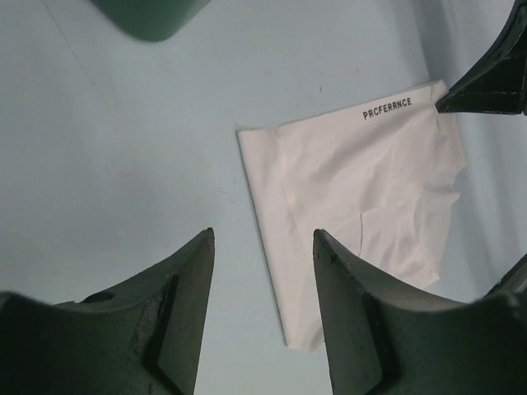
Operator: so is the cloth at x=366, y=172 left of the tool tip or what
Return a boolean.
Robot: False
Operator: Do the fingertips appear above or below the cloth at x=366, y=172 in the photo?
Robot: The fingertips appear below the cloth at x=366, y=172 in the photo.
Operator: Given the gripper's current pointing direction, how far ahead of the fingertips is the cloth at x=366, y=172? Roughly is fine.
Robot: Roughly 0.14 meters ahead of the tips.
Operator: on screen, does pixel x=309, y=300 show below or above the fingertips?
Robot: In the photo, pixel x=309, y=300 is below the fingertips.
